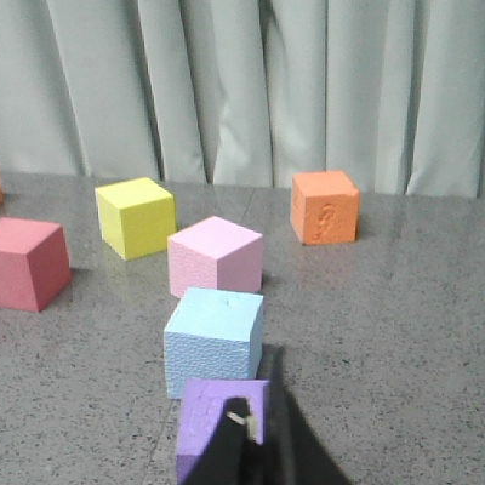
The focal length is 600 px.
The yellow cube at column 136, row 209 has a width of 0.084 meters.
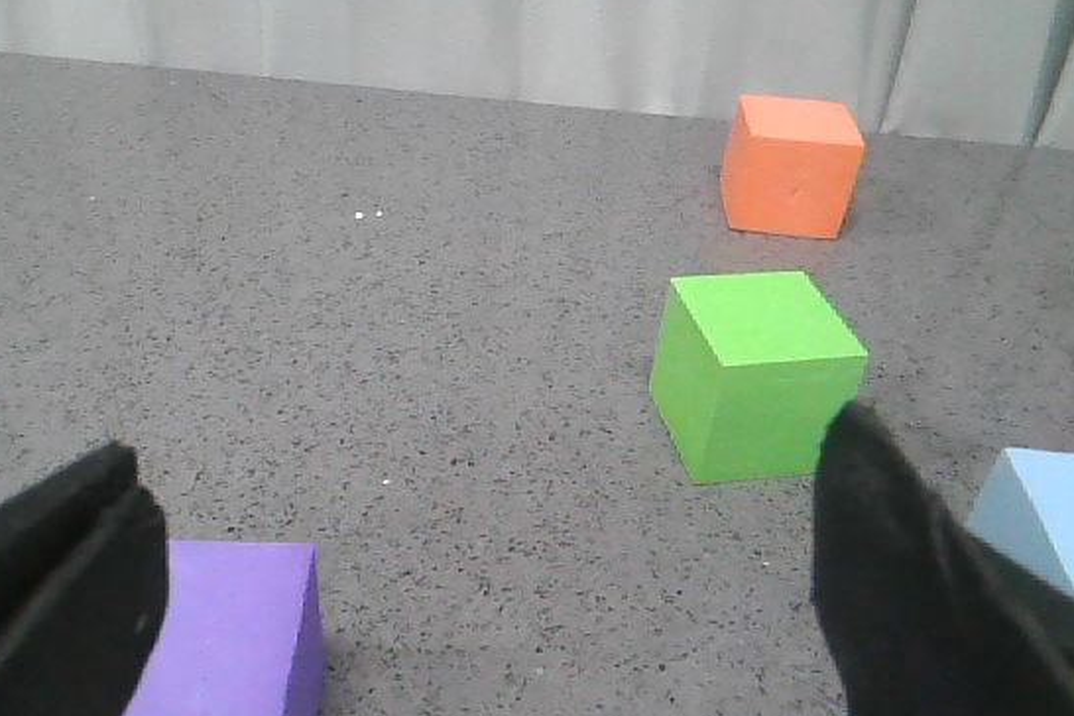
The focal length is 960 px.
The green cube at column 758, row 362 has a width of 0.091 meters.
